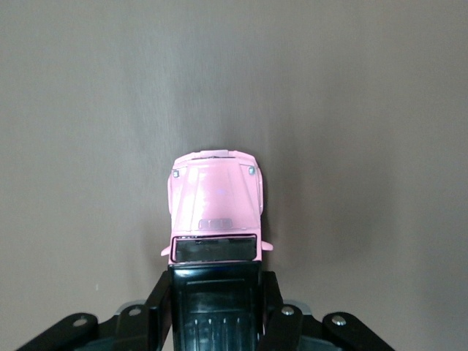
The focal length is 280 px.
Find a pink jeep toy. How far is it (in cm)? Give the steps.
Position in the image: (215, 186)
Endpoints: (212, 151), (217, 261)
Span in pixels = √((217 - 212)² + (261 - 151)²) = 110 px
Actual span ≈ 5.7 cm
Distance from the camera = focal length · actual span / span in pixels = 280 · 5.7 / 110 = 14.5 cm
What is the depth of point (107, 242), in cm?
17.3
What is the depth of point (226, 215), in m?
0.142
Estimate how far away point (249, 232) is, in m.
0.141
